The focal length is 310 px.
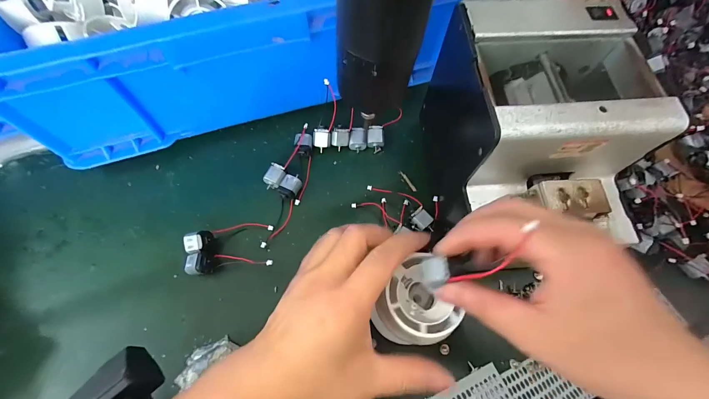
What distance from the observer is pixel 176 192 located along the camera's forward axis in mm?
324

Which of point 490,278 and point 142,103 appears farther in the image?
point 142,103

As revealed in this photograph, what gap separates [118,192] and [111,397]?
0.213 metres

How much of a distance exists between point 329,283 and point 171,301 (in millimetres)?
187

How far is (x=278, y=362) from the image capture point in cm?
17.8

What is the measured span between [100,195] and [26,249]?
77 millimetres

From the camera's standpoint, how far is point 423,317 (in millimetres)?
209

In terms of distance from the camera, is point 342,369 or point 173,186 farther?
point 173,186

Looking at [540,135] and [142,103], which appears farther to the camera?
[142,103]

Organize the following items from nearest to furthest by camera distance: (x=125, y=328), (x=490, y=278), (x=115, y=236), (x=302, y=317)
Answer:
(x=490, y=278), (x=302, y=317), (x=125, y=328), (x=115, y=236)

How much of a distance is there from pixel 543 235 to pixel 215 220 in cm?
28.8

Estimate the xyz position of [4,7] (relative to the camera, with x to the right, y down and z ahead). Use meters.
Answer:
(-0.298, -0.164, 0.265)

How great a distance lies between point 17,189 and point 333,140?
13.15 inches

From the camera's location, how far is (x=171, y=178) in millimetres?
330

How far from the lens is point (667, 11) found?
34.1 cm

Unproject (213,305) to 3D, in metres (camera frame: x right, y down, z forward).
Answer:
(-0.129, 0.097, 0.284)

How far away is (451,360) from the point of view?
26.5 cm

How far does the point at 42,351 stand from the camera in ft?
0.885

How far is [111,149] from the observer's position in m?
0.314

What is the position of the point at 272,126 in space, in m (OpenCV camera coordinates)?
(-0.094, -0.084, 0.356)

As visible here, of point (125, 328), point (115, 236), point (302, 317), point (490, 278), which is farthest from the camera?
point (115, 236)

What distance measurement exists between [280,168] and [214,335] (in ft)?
0.545

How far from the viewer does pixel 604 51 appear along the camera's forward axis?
0.790ft
